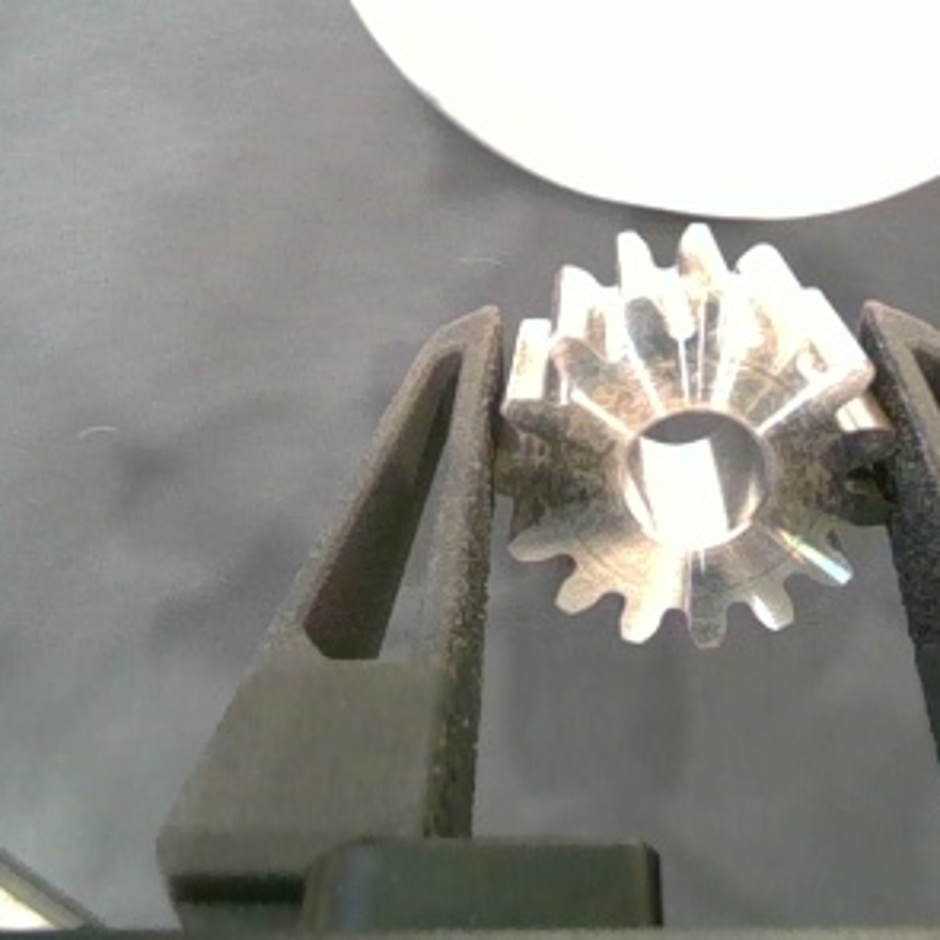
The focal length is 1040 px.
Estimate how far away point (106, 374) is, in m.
0.21
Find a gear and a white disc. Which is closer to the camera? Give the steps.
Gear: at (689, 409), depth: about 10.9 cm
White disc: at (763, 81), depth: about 17.7 cm
Comparison: 10.9 < 17.7
Closer: gear
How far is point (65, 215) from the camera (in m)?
0.20
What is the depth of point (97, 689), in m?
0.23
